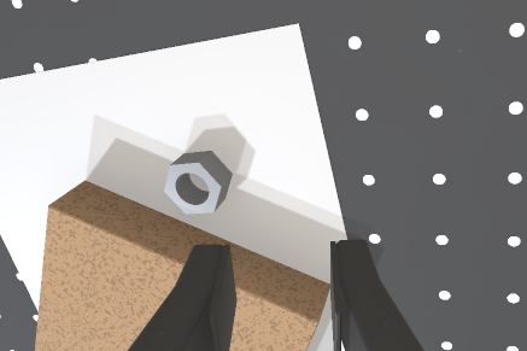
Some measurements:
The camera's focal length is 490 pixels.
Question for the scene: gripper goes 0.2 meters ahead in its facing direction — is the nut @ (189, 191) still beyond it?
No.
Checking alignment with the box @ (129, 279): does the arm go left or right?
Left.
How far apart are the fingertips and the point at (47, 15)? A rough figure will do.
Around 0.22 meters.
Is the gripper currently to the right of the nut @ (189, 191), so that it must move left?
Yes.
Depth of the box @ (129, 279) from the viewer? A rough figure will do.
Around 0.30 meters.
